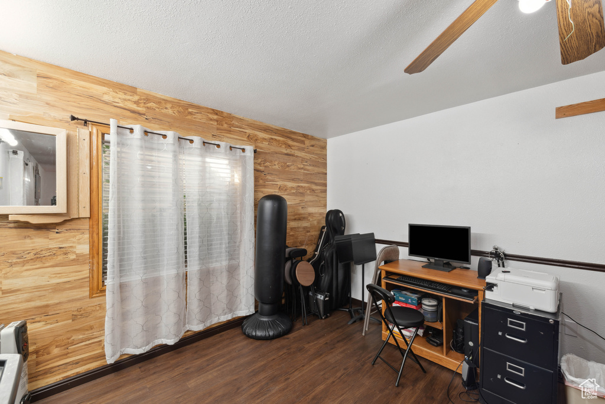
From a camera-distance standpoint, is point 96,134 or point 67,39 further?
point 96,134

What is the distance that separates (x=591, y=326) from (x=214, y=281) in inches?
133

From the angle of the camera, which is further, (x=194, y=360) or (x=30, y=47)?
(x=194, y=360)

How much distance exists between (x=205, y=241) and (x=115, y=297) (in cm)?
88

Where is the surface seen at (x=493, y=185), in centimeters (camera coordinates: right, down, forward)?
(191, -17, 256)

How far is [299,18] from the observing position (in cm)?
148

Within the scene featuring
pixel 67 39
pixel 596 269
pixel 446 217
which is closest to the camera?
pixel 67 39

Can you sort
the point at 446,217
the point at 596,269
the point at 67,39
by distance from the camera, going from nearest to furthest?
1. the point at 67,39
2. the point at 596,269
3. the point at 446,217

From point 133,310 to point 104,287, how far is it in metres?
0.31

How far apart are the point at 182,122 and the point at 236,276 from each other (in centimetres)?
179

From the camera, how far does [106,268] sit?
2.24 meters

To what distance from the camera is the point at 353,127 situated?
11.6 feet

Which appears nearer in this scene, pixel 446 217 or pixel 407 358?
pixel 407 358

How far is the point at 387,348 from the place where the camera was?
2619 millimetres

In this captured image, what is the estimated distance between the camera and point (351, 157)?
3.82 meters

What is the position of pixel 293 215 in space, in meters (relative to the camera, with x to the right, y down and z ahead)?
(-0.12, 0.19, 3.66)

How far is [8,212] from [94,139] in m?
0.76

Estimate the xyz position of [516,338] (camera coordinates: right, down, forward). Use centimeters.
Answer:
(150, 95, 179)

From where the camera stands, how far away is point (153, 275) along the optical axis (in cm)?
238

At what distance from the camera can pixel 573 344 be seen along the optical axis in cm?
213

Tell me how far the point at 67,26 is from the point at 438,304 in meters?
3.62

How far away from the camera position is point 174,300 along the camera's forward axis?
8.07 feet

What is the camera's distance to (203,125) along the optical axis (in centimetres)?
281
